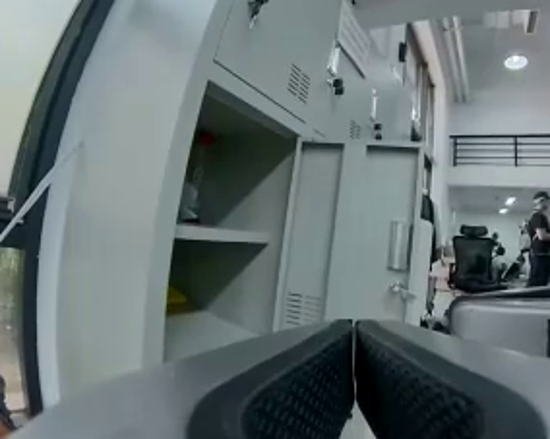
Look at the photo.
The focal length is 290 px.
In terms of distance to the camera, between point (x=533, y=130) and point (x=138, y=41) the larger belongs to point (x=533, y=130).
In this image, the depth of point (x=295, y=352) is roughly 8.8 cm.
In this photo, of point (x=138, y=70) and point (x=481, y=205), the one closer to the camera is point (x=138, y=70).
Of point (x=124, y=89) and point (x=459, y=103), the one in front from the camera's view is point (x=124, y=89).
